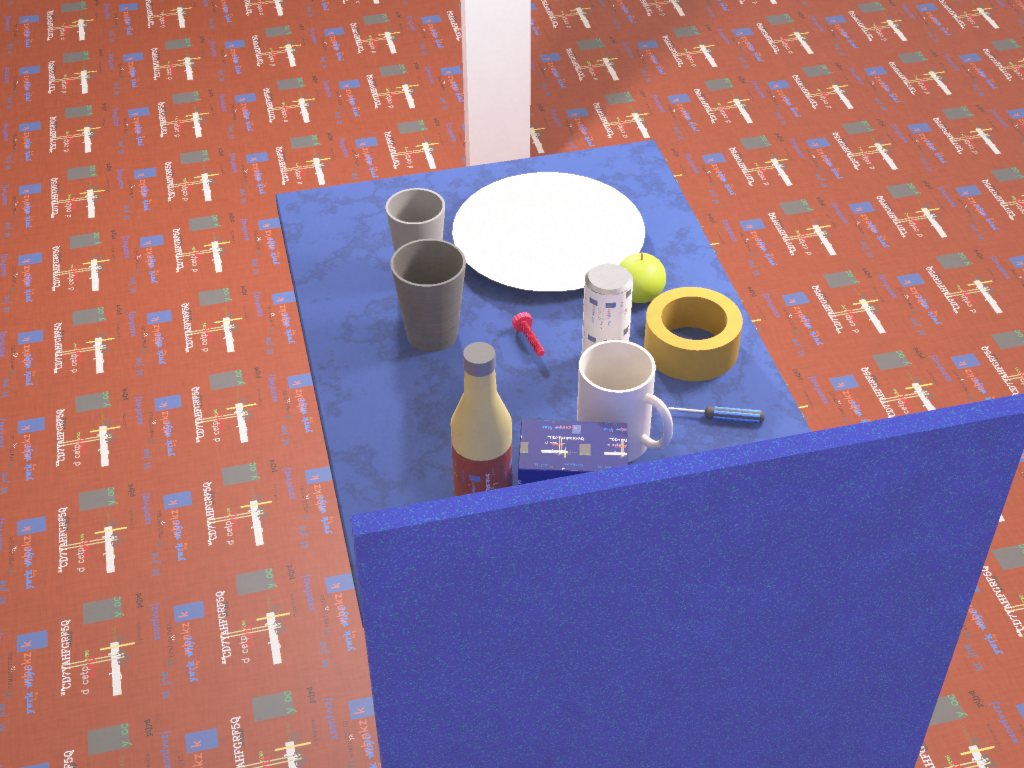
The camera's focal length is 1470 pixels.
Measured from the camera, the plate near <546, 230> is 6ft away.
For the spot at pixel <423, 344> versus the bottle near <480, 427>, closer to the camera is the bottle near <480, 427>.
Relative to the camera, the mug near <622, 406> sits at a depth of 5ft.
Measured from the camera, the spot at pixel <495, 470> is 5ft away.
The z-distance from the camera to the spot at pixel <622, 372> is 5ft.
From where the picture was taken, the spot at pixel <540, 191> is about 6ft away.
